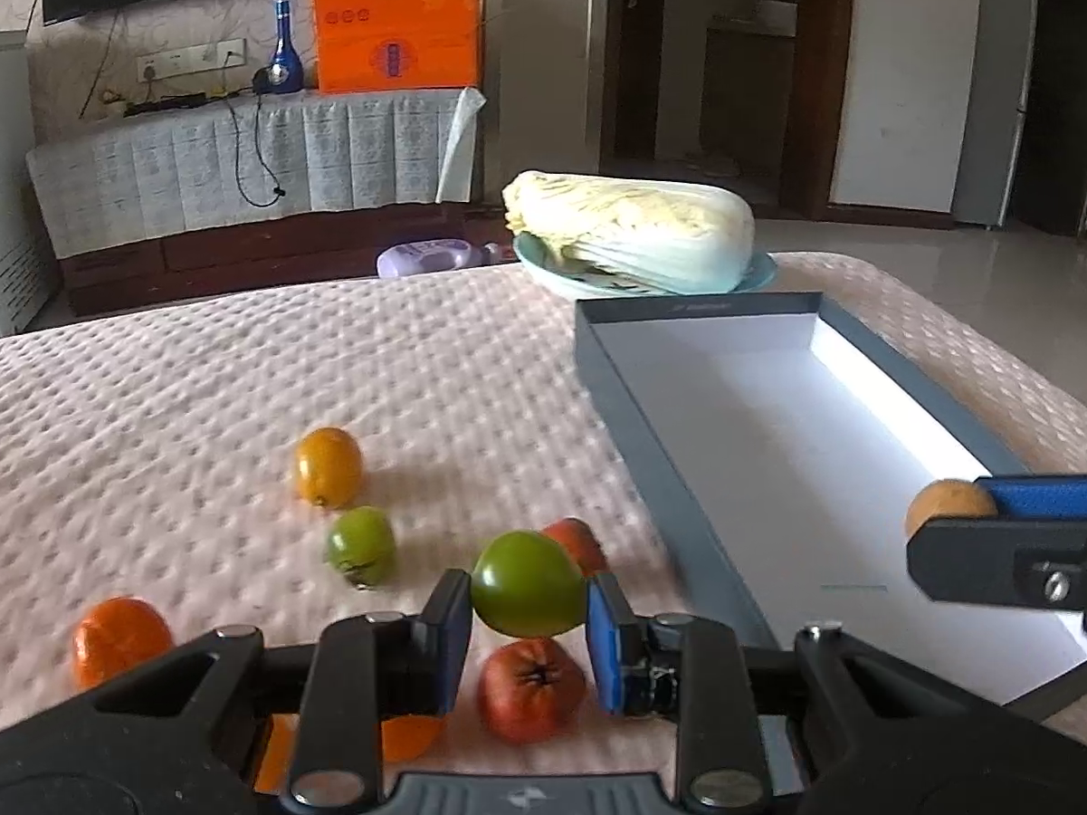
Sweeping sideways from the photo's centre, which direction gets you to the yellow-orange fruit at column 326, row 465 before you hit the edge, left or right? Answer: left
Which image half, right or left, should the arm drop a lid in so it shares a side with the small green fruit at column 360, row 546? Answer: left
